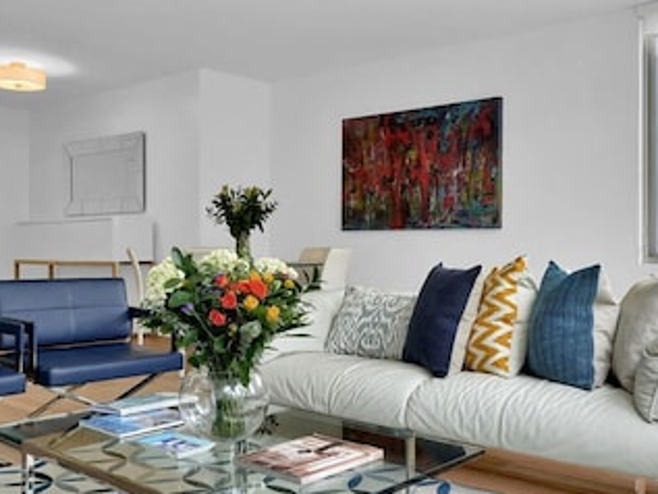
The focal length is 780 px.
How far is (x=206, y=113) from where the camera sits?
745cm

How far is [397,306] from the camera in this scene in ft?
11.7

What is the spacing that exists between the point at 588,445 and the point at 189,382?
131 centimetres

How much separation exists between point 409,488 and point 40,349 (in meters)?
2.24

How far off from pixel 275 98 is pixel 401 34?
2.15 meters

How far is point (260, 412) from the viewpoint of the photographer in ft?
7.53

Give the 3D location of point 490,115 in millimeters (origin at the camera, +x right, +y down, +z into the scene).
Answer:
(1300, -1057, 6165)

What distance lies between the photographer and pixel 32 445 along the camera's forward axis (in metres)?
2.27

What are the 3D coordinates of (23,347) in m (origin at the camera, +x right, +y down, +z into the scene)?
(-1.29, 0.42, 3.43)

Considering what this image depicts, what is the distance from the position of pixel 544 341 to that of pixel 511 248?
3.23 metres

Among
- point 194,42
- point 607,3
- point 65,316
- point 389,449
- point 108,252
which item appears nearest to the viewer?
point 389,449

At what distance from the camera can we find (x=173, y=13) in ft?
18.8

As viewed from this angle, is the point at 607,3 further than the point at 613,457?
Yes

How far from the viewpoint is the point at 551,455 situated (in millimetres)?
2653

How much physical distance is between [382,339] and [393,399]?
511mm

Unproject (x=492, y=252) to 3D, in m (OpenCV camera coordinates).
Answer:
(1.32, 0.04, 6.23)

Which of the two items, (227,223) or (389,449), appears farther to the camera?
(227,223)

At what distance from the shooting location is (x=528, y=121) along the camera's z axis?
596 centimetres

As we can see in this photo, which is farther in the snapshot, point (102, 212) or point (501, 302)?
point (102, 212)

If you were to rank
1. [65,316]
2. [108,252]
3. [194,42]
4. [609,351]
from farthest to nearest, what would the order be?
[108,252]
[194,42]
[65,316]
[609,351]

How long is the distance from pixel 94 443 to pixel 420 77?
16.7 feet

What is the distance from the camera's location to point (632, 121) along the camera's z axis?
5.35 m

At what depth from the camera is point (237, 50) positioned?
6.76m
